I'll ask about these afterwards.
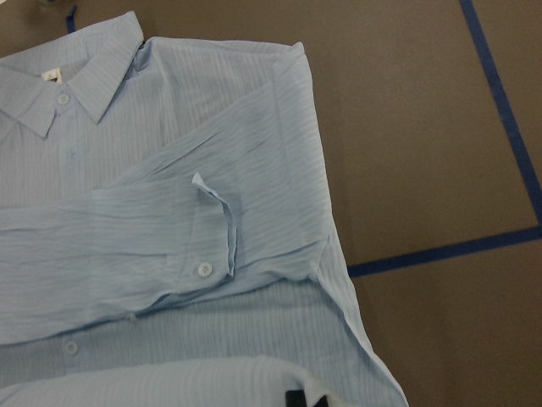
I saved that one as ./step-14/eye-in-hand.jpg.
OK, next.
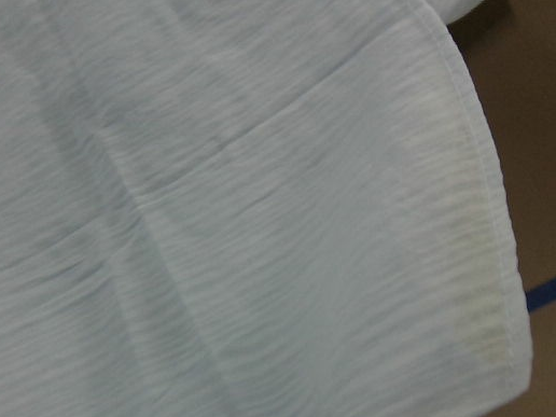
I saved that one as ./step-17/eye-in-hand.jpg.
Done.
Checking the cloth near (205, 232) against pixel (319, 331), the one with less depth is pixel (319, 331).
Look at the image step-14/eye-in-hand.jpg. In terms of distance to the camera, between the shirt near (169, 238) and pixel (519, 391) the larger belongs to the shirt near (169, 238).
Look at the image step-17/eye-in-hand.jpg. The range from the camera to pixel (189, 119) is 9.8 inches.
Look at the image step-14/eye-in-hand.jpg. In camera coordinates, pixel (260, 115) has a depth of 14.4 inches.
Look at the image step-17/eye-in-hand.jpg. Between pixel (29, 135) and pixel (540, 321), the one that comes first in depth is pixel (540, 321).
